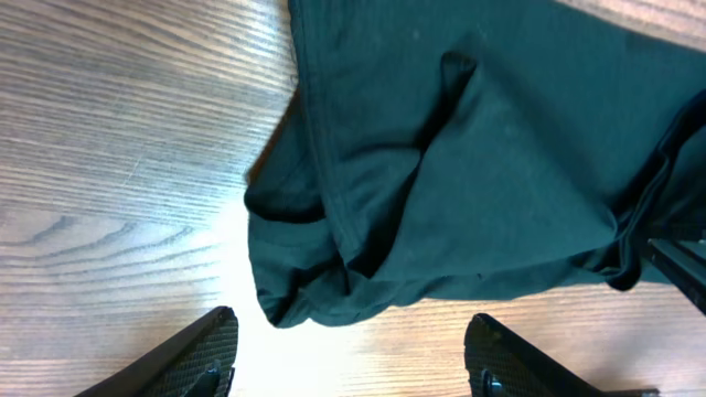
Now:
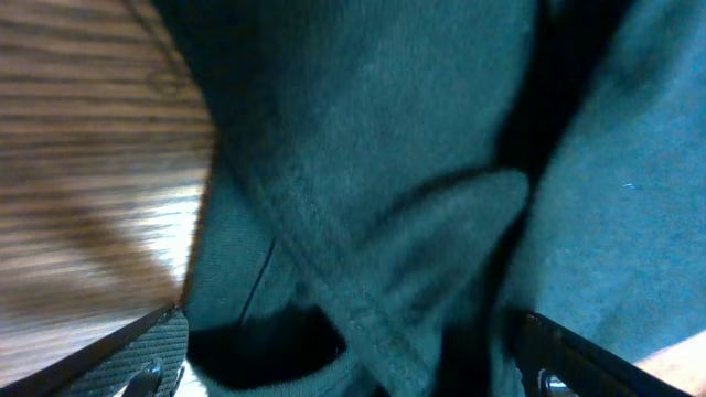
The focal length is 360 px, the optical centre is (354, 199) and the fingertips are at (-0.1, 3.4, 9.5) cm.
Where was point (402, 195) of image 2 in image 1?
[365, 146]
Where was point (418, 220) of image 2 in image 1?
[369, 159]
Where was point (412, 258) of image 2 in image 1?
[363, 176]
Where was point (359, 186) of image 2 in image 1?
[348, 137]
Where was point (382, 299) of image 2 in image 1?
[346, 192]
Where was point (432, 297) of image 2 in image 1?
[367, 198]
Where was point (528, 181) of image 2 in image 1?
[420, 154]
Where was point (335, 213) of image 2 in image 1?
[335, 144]
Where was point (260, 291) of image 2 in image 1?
[290, 179]
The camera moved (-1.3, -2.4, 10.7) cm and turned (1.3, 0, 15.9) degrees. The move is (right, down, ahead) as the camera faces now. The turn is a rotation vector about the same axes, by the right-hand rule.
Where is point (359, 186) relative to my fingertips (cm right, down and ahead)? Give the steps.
Same point in image 1: (348, 137)
Lens distortion: small
Corrected for the turn = (348, 137) rotated by (-1.3, 0, -15.9) degrees = (332, 149)
Parallax in y = 149 - 186 = -37 px
Pixels from centre = 149 - 199 = -50 px
Depth = (focal length · move down - pixels from centre · move ahead) / parallax = (360 · (-2.4) - (-50) · 10.7) / (-37) = (-864 - (-535)) / (-37) = -329 / (-37) = 8.9 cm
Right of the camera = (x - centre x) · depth / focal length = (359 - 354) · 8.9 / 360 = 0.1 cm
Down from the camera = (y - centre y) · depth / focal length = (186 - 199) · 8.9 / 360 = -0.3 cm
From the fingertips = (right, down, depth) - fingertips = (0.1, -0.3, 8.9) - (-0.1, 3.4, 9.5) = (0.2, -3.7, -0.6) cm
Between the fingers? no
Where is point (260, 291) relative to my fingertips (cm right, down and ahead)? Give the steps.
Same point in image 1: (290, 179)
Lens distortion: small
Corrected for the turn = (290, 179) rotated by (-1.3, 0, -15.9) degrees = (288, 205)
Parallax in y = 205 - 291 = -86 px
Pixels from centre = 205 - 199 = 6 px
Depth = (focal length · move down - pixels from centre · move ahead) / parallax = (360 · (-2.4) - 6 · 10.7) / (-86) = (-864 - 64.2) / (-86) = -928.2 / (-86) = 10.8 cm
Right of the camera = (x - centre x) · depth / focal length = (260 - 354) · 10.8 / 360 = -2.8 cm
Down from the camera = (y - centre y) · depth / focal length = (291 - 199) · 10.8 / 360 = 2.8 cm
From the fingertips = (right, down, depth) - fingertips = (-2.8, 2.8, 10.8) - (-0.1, 3.4, 9.5) = (-2.7, -0.6, 1.3) cm
Between the fingers? maybe
